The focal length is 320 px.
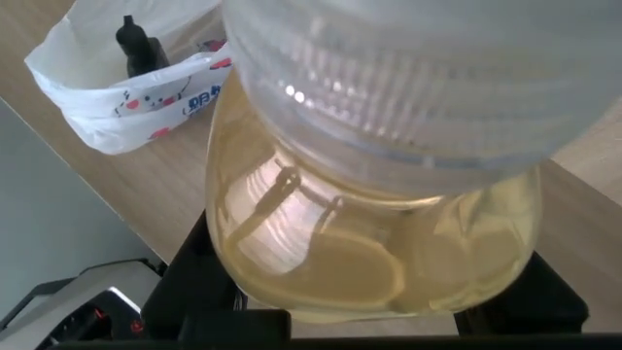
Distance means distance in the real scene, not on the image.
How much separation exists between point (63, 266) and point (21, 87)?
78.6cm

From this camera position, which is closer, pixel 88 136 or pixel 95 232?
pixel 88 136

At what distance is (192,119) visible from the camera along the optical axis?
45.9 cm

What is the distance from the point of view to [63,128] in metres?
0.432

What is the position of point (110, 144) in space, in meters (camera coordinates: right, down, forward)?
(-0.250, -0.036, 0.397)

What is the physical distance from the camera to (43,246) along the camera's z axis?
3.327 feet

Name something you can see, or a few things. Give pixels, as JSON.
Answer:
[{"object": "bottle", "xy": [378, 203]}]

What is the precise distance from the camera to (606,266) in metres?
0.423

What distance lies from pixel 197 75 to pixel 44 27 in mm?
313

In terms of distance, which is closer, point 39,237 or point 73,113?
point 73,113

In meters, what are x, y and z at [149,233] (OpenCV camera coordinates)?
(-0.197, 0.075, 0.387)

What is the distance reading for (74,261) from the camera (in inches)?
39.42

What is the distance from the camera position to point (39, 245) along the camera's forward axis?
1016 millimetres

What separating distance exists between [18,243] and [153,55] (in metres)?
1.058

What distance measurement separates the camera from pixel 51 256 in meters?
1.007

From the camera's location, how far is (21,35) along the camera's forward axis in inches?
19.20

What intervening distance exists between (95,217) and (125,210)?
0.835 meters
